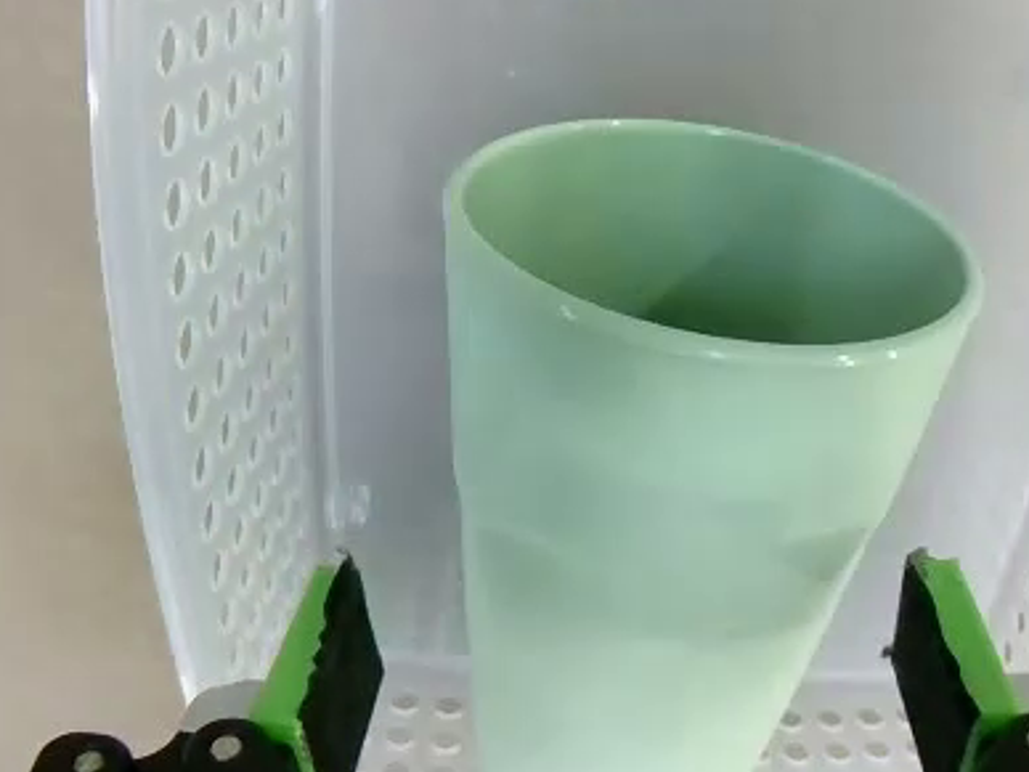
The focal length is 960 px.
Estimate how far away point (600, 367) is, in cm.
12.4
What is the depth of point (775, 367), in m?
0.121
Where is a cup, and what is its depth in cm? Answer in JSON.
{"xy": [698, 433], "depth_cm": 12.7}
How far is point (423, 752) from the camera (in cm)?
23.7
